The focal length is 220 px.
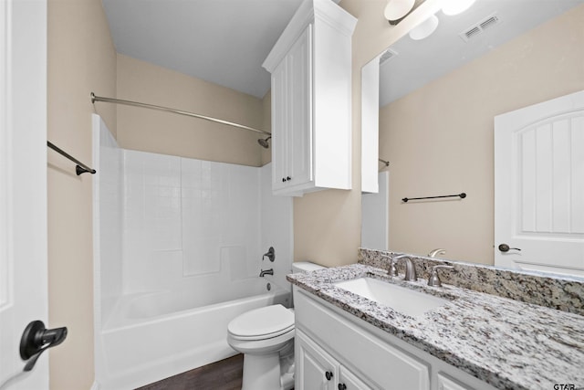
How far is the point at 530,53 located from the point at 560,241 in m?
0.64

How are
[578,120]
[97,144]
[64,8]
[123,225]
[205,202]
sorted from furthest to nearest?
[205,202] > [123,225] > [97,144] > [64,8] > [578,120]

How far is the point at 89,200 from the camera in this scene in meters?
1.37

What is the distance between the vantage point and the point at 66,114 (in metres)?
1.05

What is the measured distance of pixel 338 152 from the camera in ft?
4.74

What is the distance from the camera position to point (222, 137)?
272 cm

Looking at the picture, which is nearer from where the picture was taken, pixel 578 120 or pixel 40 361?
pixel 40 361

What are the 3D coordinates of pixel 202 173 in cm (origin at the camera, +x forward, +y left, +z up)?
(253, 102, 25)

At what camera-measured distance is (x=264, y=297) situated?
1985 millimetres

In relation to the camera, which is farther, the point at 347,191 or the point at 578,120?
the point at 347,191

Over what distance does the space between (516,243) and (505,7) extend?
36.1 inches

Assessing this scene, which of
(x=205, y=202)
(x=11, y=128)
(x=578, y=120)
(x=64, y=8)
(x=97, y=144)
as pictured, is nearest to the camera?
(x=11, y=128)

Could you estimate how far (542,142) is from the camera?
747 millimetres

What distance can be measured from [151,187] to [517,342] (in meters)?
2.66

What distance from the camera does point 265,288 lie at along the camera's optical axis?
263 centimetres

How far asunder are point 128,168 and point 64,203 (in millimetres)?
1307

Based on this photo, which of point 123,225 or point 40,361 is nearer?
point 40,361

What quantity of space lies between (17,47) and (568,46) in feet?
4.89

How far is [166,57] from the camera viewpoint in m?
2.23

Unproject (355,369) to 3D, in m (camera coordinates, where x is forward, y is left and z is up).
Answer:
(0.77, -0.22, -0.60)

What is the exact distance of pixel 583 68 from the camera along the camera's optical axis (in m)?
0.68

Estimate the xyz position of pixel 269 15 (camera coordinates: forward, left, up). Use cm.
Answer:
(173, 17, 139)

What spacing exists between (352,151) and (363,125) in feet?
0.57
